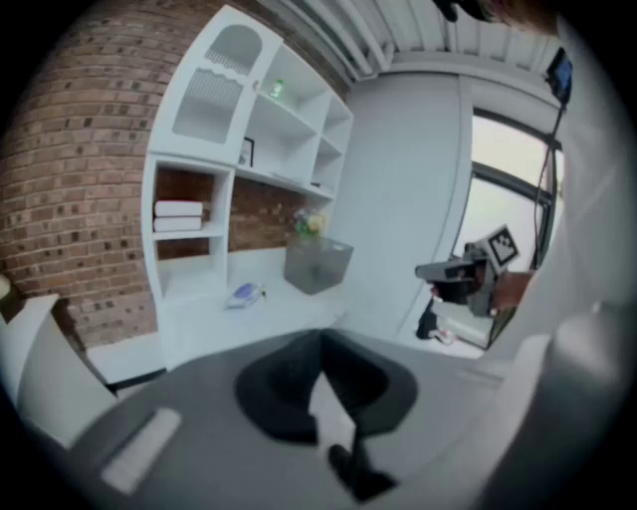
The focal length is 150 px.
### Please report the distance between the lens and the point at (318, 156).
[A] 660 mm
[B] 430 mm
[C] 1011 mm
C

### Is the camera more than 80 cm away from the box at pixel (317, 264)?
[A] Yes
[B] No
B

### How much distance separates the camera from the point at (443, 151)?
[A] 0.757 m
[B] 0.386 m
A

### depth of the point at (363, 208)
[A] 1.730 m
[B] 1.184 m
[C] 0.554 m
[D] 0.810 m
B

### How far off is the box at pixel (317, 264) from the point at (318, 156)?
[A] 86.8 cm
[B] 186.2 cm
A

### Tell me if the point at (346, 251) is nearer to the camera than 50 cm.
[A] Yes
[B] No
B

